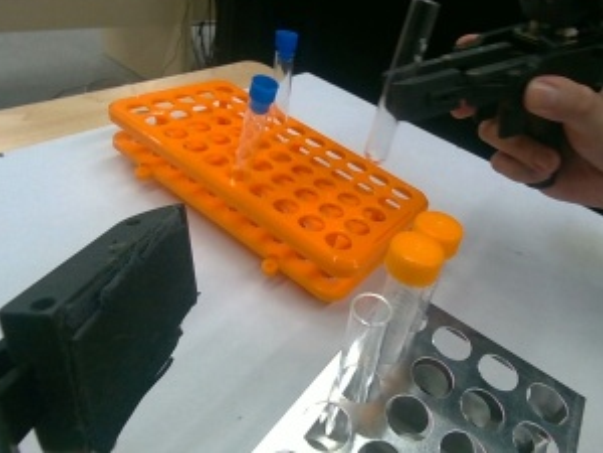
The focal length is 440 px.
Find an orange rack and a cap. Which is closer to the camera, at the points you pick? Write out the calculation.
Orange rack: pixel (312, 206), depth ≈ 30.3 cm
Cap: pixel (417, 254), depth ≈ 16.0 cm
Depths: 16.0 < 30.3
Closer to the camera: cap
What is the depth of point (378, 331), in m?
0.15
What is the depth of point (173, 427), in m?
0.21
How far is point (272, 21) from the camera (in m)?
1.42
